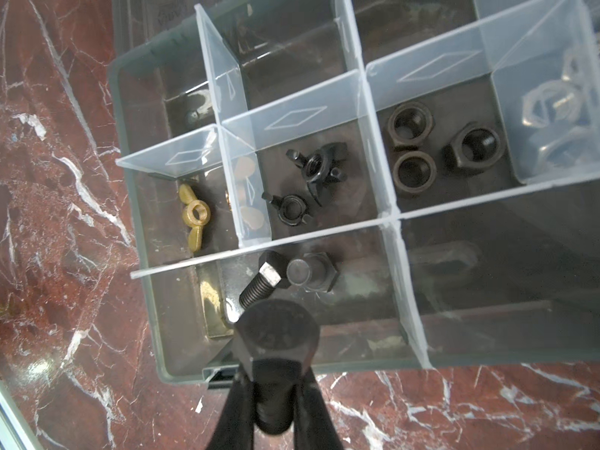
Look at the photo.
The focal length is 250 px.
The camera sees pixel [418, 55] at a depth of 11.8 centimeters.
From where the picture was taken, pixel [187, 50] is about 15.7 centimeters away.
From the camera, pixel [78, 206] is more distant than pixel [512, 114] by 7.0 centimeters.
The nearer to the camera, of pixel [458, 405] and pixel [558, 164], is pixel [558, 164].
